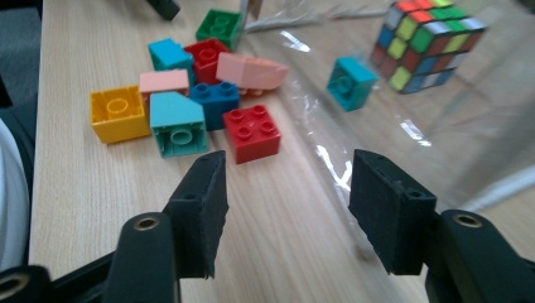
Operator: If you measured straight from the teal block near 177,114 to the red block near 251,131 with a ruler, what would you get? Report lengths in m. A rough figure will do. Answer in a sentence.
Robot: A string stretched from the teal block near 177,114 to the red block near 251,131 would measure 0.05 metres.
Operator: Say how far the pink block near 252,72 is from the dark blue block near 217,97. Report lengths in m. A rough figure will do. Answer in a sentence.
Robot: Between the pink block near 252,72 and the dark blue block near 217,97, the distance is 0.04 metres.
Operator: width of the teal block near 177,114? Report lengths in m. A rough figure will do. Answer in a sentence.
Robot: The physical width of the teal block near 177,114 comes out to 0.03 metres.
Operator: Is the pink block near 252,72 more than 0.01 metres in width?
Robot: Yes.
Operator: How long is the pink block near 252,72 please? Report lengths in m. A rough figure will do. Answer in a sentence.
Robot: The real-world length of the pink block near 252,72 comes to approximately 0.05 metres.
